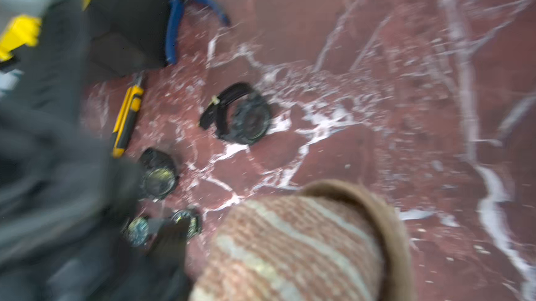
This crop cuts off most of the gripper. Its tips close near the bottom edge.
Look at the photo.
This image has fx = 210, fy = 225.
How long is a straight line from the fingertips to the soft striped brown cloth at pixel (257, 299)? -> 40 millimeters
